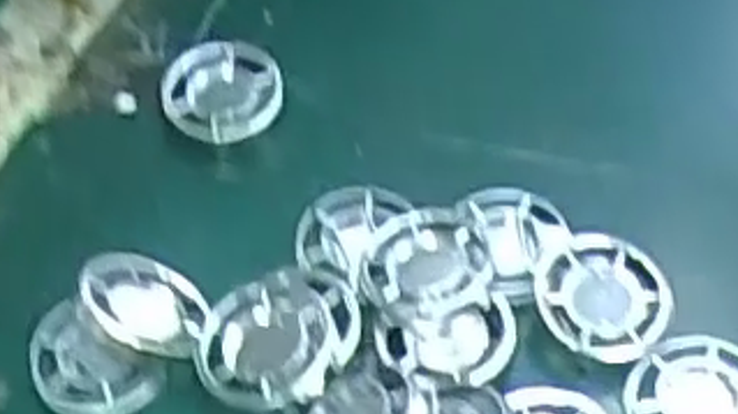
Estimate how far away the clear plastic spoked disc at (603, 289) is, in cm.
37.9
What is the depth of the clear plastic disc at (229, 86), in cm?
44.4
